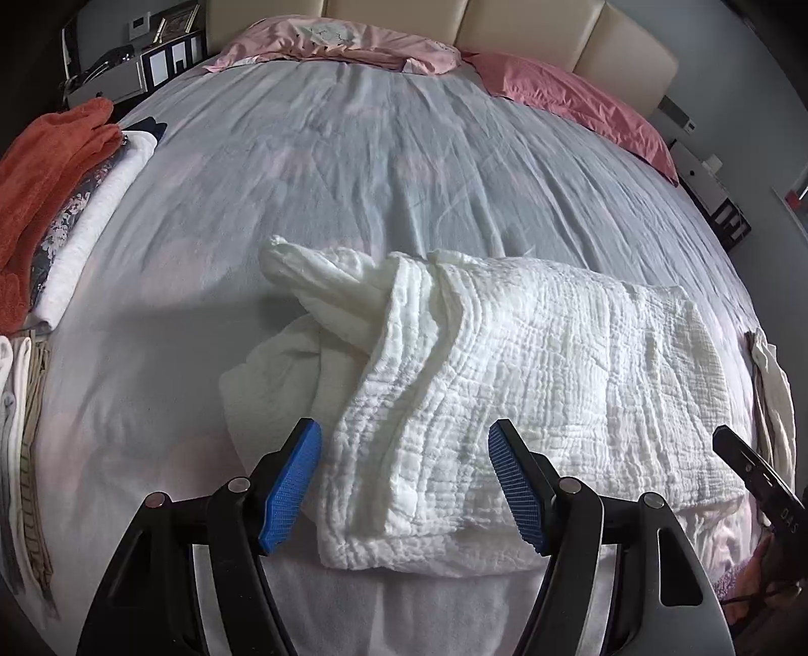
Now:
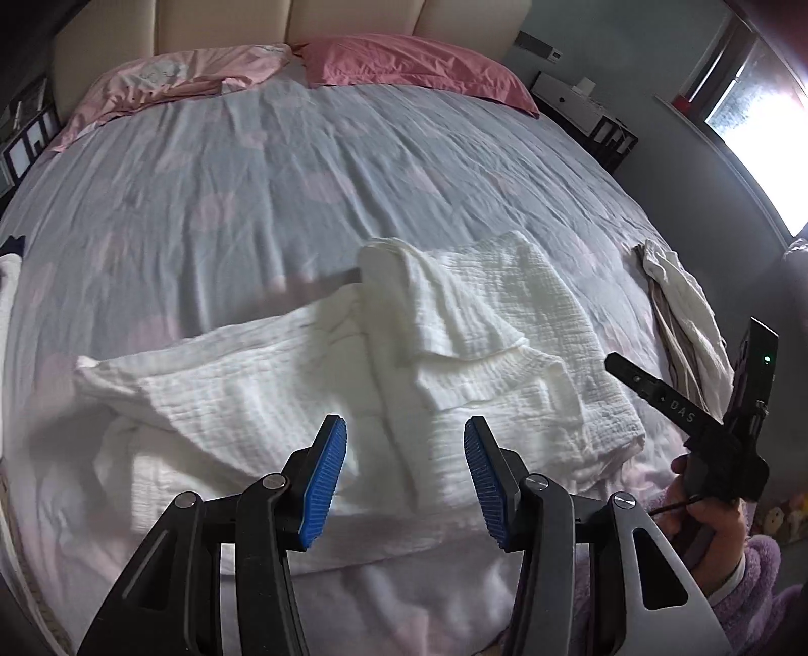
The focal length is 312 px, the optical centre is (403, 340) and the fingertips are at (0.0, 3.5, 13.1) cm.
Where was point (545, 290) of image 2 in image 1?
[701, 345]
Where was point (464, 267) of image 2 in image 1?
[653, 305]
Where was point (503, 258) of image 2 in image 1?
[676, 307]
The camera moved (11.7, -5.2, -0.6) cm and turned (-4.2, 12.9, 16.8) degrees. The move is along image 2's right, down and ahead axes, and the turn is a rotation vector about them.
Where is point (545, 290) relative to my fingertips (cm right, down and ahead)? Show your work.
Match in image 1: (701, 345)
Lens distortion: too large to triangulate
Estimated depth ≈ 30.4 cm
Right of the camera ≈ 15.0 cm
Down from the camera ≈ -5.3 cm
From the fingertips = (right, down, depth) - fingertips = (15.0, -5.3, 30.4) - (0.0, 3.5, 13.1) = (15.0, -8.8, 17.3) cm
If I closed now, would that point be between the fingertips? no
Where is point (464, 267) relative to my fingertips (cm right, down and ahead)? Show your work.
Match in image 1: (653, 305)
Lens distortion: too large to triangulate
Estimated depth ≈ 29.8 cm
Right of the camera ≈ 6.0 cm
Down from the camera ≈ -7.2 cm
From the fingertips = (right, down, depth) - fingertips = (6.0, -7.2, 29.8) - (0.0, 3.5, 13.1) = (6.0, -10.7, 16.7) cm
If I closed now, would that point be between the fingertips? no
